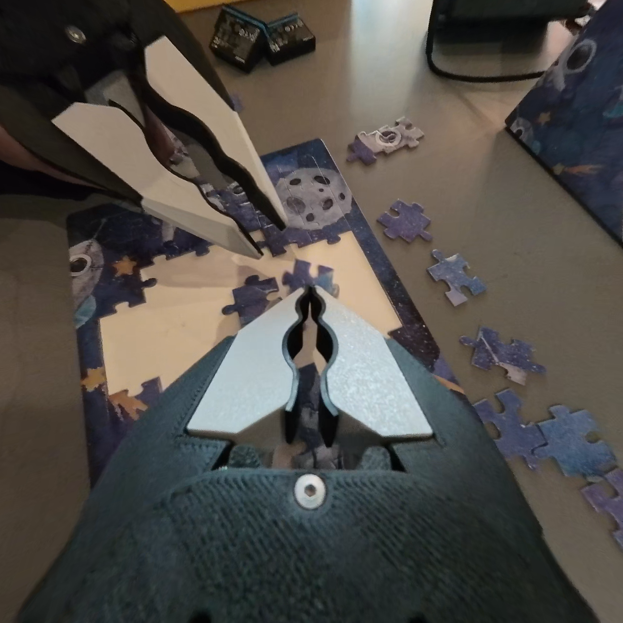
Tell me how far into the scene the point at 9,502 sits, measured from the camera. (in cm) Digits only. 14.3
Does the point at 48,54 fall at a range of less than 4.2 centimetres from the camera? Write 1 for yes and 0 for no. 0
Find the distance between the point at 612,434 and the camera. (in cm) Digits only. 14.8
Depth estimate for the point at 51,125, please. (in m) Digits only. 0.108
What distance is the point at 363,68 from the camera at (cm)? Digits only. 26.0
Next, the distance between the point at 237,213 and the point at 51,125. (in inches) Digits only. 4.3
